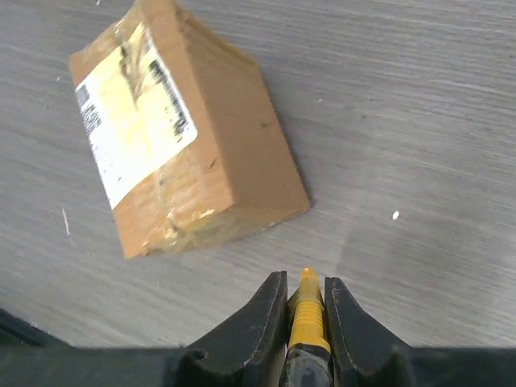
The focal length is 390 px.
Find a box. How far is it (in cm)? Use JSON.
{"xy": [198, 172], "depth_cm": 19.1}
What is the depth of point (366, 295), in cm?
26.4
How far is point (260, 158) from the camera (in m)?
0.224
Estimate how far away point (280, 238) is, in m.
0.281
